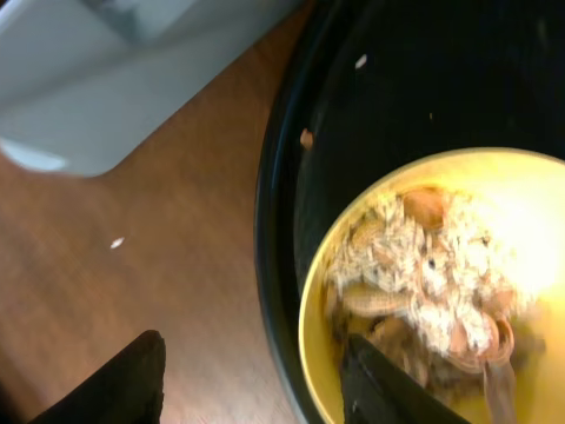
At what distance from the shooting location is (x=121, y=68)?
0.118 metres

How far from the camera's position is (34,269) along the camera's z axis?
187 mm

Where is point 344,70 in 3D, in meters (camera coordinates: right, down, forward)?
(0.027, -0.063, 0.172)

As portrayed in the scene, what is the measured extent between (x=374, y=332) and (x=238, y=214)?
79 millimetres

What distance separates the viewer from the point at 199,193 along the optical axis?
7.17 inches

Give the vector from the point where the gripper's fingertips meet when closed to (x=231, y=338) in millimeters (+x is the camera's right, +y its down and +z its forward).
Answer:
(-17, 28, 93)

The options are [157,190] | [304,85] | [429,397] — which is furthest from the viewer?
[157,190]

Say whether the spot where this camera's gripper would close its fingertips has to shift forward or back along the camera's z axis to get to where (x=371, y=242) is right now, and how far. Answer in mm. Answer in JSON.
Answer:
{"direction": "forward", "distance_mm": 70}

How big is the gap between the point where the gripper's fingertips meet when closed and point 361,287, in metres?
0.081

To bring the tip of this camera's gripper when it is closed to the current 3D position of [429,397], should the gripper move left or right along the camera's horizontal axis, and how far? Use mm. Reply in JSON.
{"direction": "right", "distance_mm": 33}

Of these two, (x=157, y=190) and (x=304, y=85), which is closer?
(x=304, y=85)

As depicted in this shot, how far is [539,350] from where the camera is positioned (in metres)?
0.165

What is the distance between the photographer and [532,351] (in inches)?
6.52

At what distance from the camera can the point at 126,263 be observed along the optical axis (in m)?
0.186

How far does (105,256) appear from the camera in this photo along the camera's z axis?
18.6cm

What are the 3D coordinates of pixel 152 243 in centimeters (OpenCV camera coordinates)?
(-6.5, 1.5, 18.5)

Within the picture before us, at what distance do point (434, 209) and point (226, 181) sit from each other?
93 millimetres

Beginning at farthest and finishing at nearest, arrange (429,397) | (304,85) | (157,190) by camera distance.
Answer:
(157,190) > (304,85) > (429,397)

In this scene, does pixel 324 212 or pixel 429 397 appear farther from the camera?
pixel 324 212

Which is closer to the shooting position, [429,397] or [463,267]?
[429,397]

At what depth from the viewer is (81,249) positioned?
0.186 m

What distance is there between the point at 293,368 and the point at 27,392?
0.147m

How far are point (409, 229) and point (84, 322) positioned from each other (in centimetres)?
16.5

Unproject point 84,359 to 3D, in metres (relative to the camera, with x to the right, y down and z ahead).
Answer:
(-0.104, 0.077, 0.191)

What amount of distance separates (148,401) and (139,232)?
11.6cm

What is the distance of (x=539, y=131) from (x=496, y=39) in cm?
4.4

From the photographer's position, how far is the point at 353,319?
0.543 feet
